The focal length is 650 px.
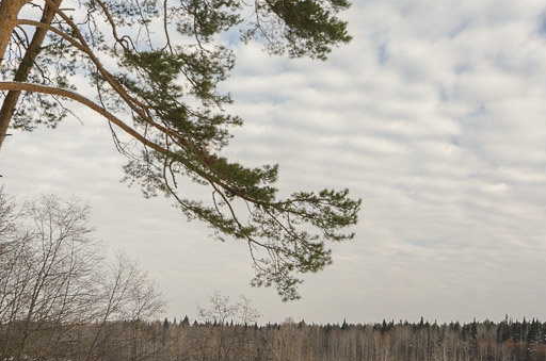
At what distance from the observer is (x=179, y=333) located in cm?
2511

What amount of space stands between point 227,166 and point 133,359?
28.9 ft

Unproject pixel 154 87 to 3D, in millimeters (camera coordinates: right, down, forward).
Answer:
(-1501, -1211, 8310)

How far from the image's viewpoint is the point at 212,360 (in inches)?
606

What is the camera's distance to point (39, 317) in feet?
55.9

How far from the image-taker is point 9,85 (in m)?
7.48

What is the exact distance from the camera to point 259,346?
15265 millimetres

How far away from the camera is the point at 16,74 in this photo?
8710 millimetres

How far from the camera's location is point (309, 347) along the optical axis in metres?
76.6

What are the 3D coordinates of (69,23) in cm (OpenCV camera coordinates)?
(-261, -205, 838)

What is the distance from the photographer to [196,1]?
28.1 ft

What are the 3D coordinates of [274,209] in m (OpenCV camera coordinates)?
(0.04, 0.32, 7.93)

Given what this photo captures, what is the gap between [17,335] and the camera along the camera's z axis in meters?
16.5
